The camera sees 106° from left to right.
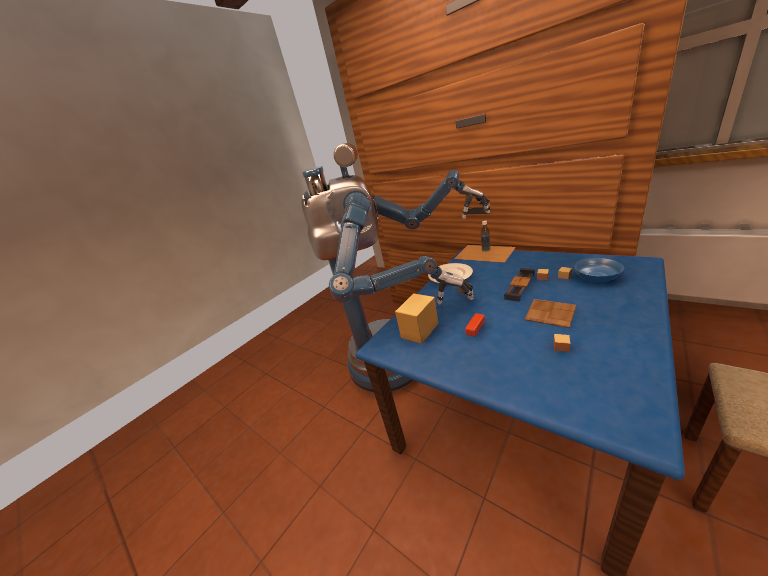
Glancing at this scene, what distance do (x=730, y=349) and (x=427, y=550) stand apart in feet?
7.365

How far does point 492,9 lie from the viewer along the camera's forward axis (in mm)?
1575

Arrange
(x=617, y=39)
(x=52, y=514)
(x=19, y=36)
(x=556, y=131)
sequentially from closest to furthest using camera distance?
(x=617, y=39) → (x=556, y=131) → (x=52, y=514) → (x=19, y=36)

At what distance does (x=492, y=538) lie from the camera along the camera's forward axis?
4.269ft

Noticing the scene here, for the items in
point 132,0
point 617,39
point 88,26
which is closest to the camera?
point 617,39

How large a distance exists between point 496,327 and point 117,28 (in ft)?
12.953

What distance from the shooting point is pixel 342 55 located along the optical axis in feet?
7.289

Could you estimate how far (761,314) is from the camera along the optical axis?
2.059 m

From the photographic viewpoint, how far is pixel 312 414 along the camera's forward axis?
6.991ft

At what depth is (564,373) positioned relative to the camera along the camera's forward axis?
1.050 meters

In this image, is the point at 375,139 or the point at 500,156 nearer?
the point at 500,156

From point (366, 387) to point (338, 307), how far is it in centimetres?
145.7

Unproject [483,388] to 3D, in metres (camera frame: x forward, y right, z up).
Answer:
(1.068, 0.364, -0.368)

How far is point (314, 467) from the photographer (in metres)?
1.771

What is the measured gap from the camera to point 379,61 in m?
2.058

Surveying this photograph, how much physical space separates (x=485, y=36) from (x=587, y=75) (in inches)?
23.48

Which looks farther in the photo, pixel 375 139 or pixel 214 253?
pixel 214 253

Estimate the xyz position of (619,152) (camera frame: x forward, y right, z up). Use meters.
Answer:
(1.575, 1.272, 0.732)

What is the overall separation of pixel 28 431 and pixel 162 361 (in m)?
1.004

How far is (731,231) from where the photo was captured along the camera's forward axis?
193.1 cm

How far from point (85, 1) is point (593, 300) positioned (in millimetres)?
4309

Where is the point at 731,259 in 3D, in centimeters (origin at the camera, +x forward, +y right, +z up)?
(195.4, 232.9, 19.1)
